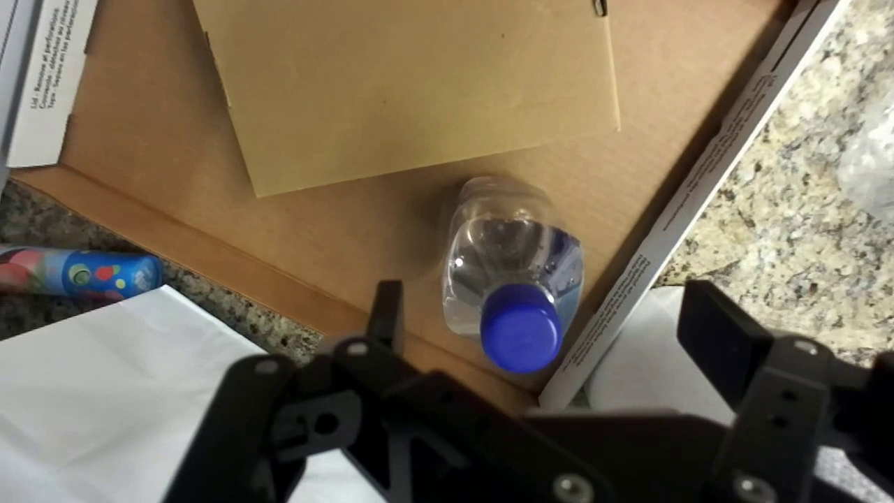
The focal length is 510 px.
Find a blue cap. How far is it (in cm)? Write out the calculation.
Position in the image: (523, 337)
Edges: (521, 283), (521, 374)
Apparent size = 374 − 283 = 91 px
True size ≈ 3.3 cm
Depth = focal length × true size ÷ apparent size = 510 × 3.3 ÷ 91 = 18.5 cm
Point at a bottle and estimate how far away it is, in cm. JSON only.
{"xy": [502, 254], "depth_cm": 22.3}
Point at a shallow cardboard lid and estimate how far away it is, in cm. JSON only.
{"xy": [335, 240], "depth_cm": 36.7}
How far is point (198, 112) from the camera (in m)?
0.345
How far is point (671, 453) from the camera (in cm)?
8.7
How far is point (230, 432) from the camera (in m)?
0.089
